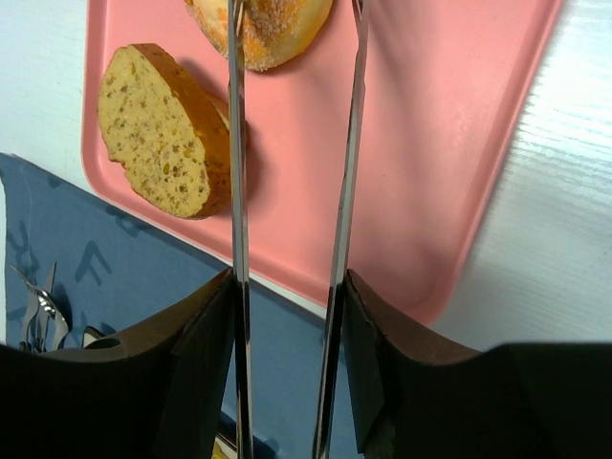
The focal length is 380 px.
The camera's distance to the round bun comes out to 18.6 cm.
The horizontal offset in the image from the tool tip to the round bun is 0.7 cm to the left.
